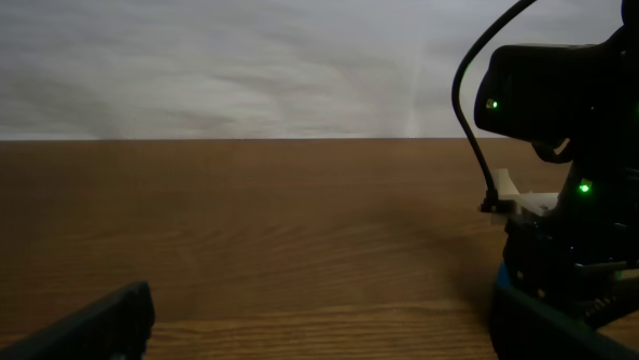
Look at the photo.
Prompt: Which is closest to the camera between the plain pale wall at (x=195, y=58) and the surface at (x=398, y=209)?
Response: the surface at (x=398, y=209)

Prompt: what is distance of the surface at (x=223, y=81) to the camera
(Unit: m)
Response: 0.583 m

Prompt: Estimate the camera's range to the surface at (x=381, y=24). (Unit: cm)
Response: 56.9 cm

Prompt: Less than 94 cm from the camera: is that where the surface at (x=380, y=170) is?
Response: yes

